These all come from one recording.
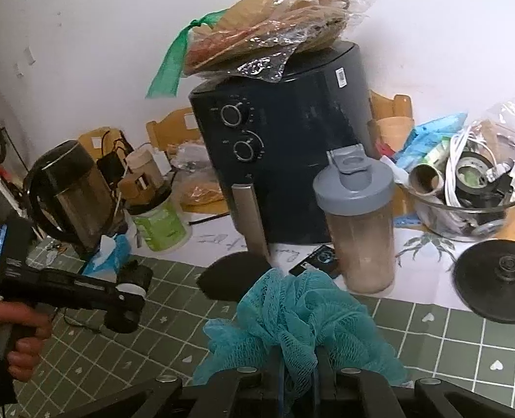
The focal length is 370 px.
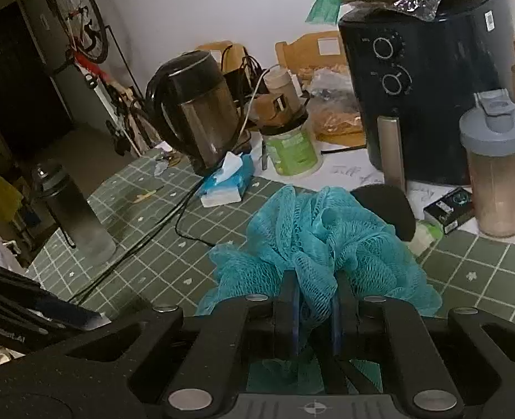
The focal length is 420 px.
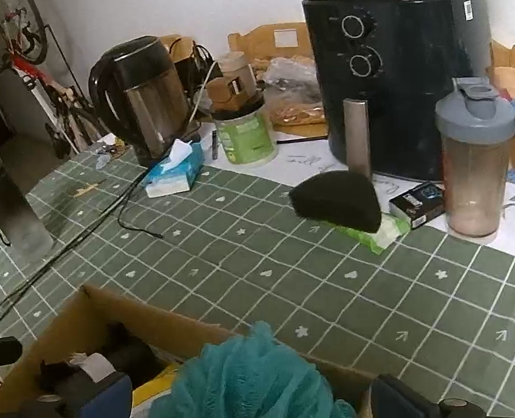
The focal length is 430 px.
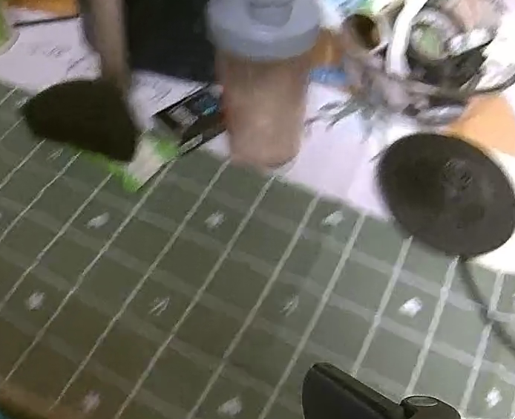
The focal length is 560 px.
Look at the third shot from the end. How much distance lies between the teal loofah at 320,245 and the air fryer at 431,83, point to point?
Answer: About 44.4 centimeters apart.
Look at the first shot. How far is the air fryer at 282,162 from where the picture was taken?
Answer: Approximately 48.6 centimeters.
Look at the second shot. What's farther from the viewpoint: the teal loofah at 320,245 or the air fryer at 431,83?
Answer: The air fryer, I'd say.
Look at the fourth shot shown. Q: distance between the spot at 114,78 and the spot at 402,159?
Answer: Estimated: 29.1 centimeters.
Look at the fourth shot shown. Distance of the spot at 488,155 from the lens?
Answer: It's 52.8 centimeters away.
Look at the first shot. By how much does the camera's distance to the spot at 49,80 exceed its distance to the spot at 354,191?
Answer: 100.8 centimeters more distance.
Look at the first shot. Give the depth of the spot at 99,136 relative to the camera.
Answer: The camera is 133.8 centimeters from the spot at 99,136.
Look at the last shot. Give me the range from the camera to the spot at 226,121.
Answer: The spot at 226,121 sits about 49.5 centimeters away.
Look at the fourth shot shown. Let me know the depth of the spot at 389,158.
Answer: The spot at 389,158 sits about 53.0 centimeters away.
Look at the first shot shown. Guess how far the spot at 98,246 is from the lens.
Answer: Depth: 76.9 centimeters.
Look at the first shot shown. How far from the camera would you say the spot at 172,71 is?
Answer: Estimated at 37.9 centimeters.
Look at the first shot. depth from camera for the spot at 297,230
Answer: It's about 54.1 centimeters away.
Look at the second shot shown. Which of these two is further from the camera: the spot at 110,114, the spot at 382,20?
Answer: The spot at 110,114, it's more distant.
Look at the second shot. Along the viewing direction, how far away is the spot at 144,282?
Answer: Approximately 69.1 centimeters.
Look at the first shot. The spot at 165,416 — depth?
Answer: I'd say 7.4 centimeters.
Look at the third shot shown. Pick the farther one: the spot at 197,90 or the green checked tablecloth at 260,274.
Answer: Looks like the spot at 197,90.
